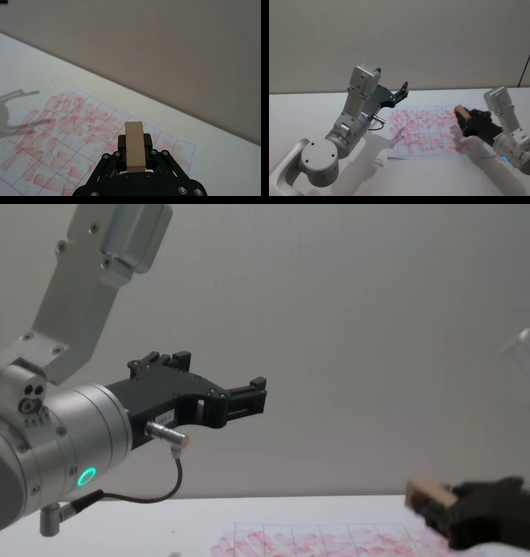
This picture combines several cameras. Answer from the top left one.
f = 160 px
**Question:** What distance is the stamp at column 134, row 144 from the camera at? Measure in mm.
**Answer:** 150

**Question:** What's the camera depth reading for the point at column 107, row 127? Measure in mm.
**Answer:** 284

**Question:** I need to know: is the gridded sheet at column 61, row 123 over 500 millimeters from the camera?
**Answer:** nope

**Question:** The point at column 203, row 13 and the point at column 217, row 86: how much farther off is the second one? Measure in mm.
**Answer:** 51

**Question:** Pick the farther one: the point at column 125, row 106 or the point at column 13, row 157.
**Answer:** point at column 125, row 106

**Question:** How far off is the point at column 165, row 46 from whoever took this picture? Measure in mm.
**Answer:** 281

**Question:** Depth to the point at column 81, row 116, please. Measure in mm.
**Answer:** 290

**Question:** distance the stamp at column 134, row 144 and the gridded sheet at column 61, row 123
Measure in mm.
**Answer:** 175

